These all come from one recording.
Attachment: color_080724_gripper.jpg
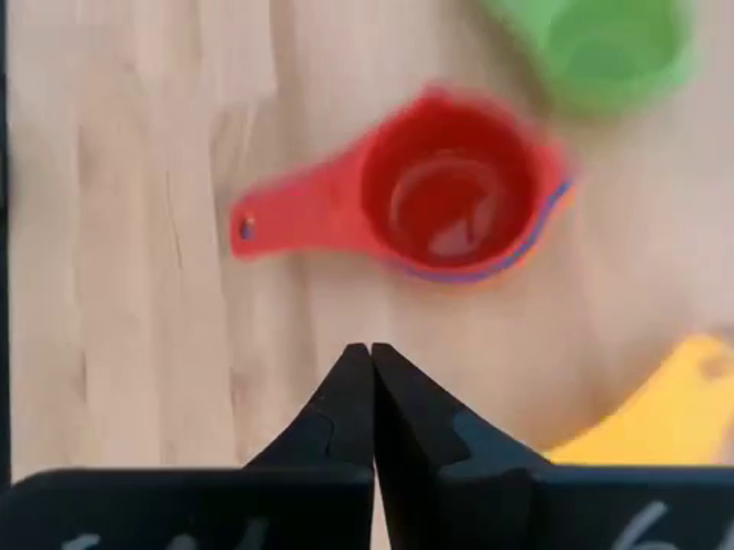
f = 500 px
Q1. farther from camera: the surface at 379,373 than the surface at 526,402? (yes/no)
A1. no

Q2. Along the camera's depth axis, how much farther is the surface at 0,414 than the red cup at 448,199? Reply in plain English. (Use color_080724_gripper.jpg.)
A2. About 40 mm.

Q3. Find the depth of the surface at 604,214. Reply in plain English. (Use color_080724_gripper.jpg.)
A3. It's about 250 mm away.

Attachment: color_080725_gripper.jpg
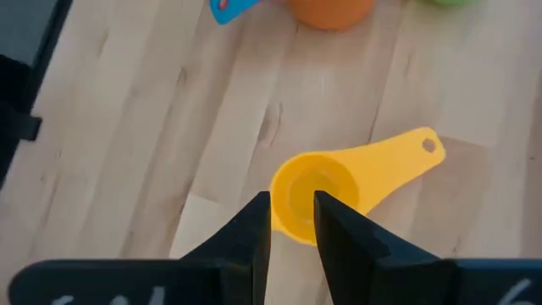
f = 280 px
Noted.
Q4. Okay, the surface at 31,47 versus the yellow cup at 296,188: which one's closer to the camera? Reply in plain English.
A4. The yellow cup at 296,188 is the nearer one.

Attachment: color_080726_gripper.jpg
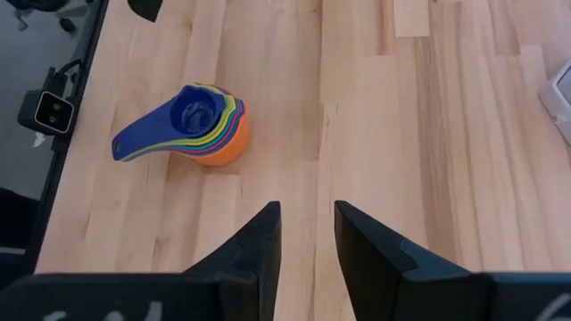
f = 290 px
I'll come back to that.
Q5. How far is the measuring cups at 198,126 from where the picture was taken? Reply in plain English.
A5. Depth: 297 mm.

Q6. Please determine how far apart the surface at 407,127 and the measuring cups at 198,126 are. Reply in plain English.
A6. That's roughly 232 mm.

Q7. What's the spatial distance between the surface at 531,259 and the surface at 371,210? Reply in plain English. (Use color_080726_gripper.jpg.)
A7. It comes to 156 mm.

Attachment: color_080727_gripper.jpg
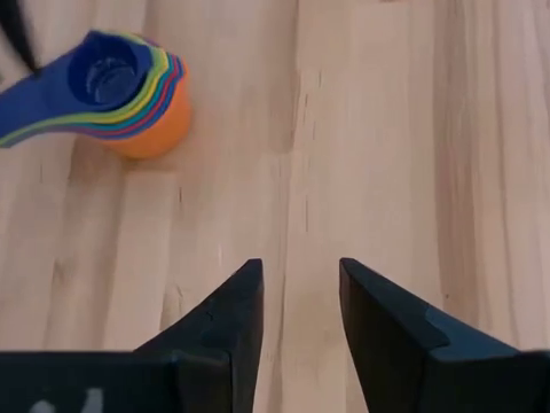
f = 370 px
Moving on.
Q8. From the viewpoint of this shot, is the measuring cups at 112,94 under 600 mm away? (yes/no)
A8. yes

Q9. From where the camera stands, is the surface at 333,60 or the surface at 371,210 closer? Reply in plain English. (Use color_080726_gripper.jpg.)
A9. Going with the surface at 371,210.

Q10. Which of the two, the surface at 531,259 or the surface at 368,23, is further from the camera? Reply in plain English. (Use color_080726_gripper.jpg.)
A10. The surface at 368,23 is further.

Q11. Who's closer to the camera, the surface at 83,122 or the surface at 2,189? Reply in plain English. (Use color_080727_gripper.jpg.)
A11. It looks like the surface at 83,122 is nearer.

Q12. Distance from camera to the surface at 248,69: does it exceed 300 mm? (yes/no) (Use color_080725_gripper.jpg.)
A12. no

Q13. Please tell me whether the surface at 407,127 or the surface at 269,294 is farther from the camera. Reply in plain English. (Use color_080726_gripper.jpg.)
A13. The more distant is the surface at 407,127.

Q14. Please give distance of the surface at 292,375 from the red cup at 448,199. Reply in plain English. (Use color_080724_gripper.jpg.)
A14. I'd say 120 mm.

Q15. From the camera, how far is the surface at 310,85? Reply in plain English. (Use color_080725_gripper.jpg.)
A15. Approximately 241 mm.

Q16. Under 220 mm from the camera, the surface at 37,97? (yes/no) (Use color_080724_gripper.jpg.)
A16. no

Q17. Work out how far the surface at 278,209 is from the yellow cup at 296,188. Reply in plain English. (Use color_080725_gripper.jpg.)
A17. I get 21 mm.

